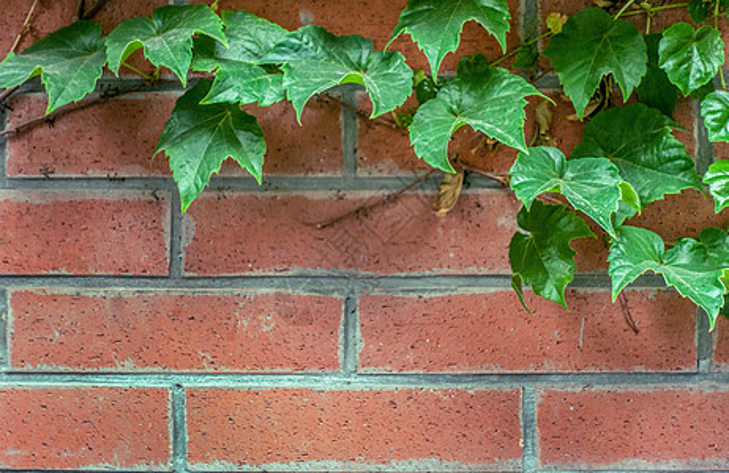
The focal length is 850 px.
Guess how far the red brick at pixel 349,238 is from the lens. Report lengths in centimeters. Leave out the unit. 60.4
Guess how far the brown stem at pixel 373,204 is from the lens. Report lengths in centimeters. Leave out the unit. 60.3
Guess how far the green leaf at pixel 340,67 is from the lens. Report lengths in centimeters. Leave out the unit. 51.5
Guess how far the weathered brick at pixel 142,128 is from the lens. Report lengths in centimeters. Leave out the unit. 59.9
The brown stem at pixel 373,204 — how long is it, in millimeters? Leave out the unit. 92
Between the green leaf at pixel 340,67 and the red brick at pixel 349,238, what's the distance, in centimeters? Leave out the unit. 13.7
